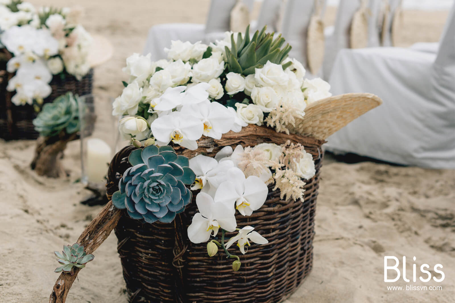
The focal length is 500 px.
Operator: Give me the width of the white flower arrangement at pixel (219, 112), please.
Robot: approx. 387 mm
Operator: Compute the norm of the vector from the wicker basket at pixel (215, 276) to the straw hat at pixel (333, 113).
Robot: approx. 365 mm
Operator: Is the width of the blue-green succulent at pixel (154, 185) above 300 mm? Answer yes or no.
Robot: no
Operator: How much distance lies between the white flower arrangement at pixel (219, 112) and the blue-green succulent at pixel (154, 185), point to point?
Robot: approx. 168 mm
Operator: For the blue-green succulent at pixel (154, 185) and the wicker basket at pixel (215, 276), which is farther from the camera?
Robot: the wicker basket
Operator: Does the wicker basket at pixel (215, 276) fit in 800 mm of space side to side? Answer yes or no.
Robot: yes
